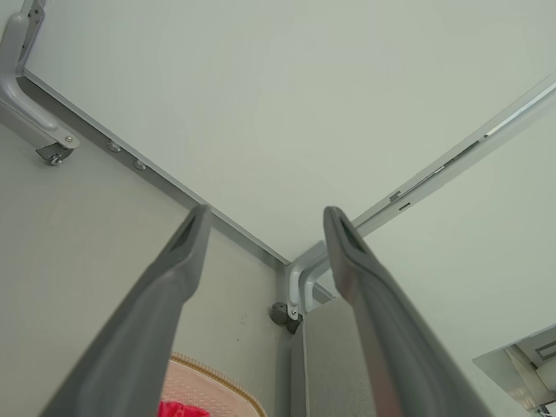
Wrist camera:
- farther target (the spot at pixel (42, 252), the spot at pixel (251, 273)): The spot at pixel (251, 273)
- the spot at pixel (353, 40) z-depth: 61.2cm
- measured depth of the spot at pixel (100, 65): 62.0cm
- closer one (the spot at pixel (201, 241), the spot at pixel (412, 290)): The spot at pixel (201, 241)
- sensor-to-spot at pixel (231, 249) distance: 92.2cm
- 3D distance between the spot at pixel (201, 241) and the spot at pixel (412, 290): 112.8cm
